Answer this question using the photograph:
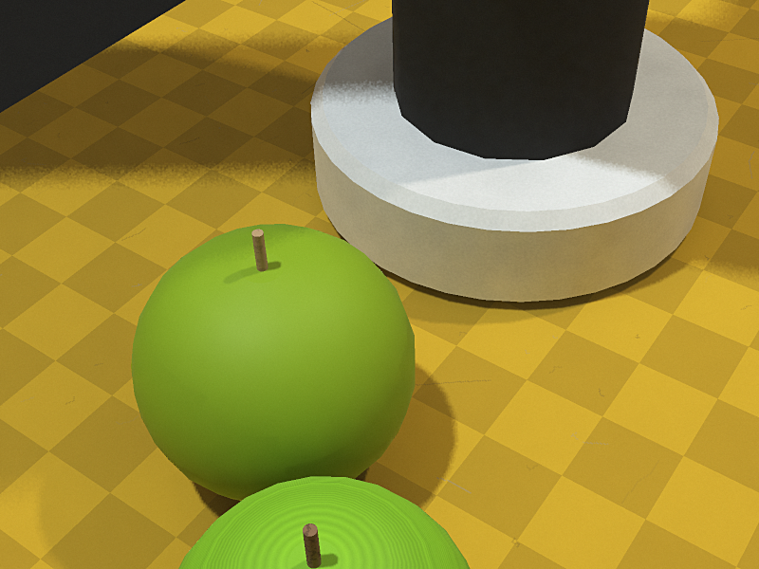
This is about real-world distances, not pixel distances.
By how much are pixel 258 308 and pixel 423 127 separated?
108 millimetres

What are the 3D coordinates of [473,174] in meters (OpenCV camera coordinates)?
(0.027, -0.031, 0.290)

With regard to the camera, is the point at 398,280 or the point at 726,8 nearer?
the point at 398,280

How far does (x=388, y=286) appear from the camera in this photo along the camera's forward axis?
0.782 ft

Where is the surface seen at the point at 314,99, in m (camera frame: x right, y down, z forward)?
(-0.021, -0.059, 0.325)

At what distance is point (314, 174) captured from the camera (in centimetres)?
34.9

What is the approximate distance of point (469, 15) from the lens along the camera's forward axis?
268mm

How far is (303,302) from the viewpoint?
0.718ft

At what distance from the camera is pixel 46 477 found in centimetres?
26.1

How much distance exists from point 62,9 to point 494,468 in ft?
6.034

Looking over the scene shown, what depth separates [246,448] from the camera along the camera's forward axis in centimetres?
21.6

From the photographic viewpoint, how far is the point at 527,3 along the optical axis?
10.26 inches

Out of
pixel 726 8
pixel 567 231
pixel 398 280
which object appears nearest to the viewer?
pixel 567 231

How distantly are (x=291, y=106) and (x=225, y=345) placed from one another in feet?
0.599

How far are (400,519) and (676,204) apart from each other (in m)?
0.150

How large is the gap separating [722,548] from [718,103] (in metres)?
0.190

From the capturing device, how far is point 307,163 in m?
0.354

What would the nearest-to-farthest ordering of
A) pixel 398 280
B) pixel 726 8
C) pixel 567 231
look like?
pixel 567 231, pixel 398 280, pixel 726 8

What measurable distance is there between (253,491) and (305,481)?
32 millimetres

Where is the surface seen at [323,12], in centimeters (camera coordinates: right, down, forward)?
(-2.4, -11.4, 42.8)

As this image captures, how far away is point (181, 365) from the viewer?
0.217 m

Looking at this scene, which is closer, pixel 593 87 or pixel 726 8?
pixel 593 87
